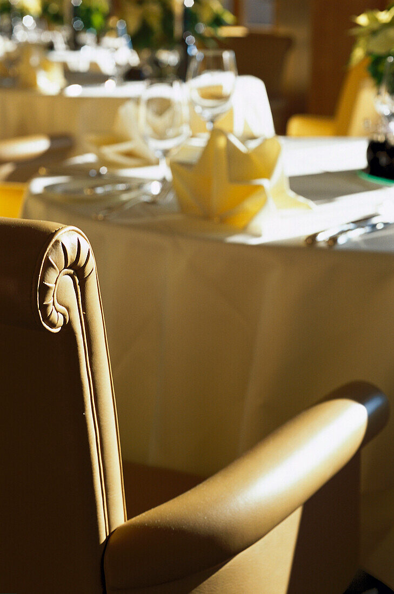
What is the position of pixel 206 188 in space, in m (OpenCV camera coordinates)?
(0.02, -0.18, 1.26)

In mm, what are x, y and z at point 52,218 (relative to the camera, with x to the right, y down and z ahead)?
(-268, -146, 1398)

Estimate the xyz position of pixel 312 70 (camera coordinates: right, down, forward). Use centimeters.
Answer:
(104, -204, 680)

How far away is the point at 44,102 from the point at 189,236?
2807 mm

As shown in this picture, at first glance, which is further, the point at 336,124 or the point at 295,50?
the point at 295,50

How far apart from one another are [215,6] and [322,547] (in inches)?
127

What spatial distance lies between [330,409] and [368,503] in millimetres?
275

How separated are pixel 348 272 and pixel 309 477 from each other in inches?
13.4

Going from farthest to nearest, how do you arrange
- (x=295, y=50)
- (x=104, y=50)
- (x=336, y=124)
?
(x=295, y=50)
(x=104, y=50)
(x=336, y=124)

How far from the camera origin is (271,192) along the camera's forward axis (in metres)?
1.29

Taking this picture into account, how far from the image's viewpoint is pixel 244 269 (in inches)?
45.1

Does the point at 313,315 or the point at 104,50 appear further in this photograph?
the point at 104,50

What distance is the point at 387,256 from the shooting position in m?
1.07

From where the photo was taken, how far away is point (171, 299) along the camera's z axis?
1.23 metres

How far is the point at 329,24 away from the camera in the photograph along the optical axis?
6.60 metres

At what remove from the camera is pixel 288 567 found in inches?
37.2

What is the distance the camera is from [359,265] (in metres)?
1.08

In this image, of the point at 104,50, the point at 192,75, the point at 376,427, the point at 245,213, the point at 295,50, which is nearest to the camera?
the point at 376,427

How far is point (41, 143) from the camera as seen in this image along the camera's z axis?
325 cm

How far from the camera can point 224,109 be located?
1571 millimetres

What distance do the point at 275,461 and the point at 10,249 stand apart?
410 mm

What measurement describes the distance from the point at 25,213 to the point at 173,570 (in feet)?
3.16

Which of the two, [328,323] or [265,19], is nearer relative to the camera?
[328,323]
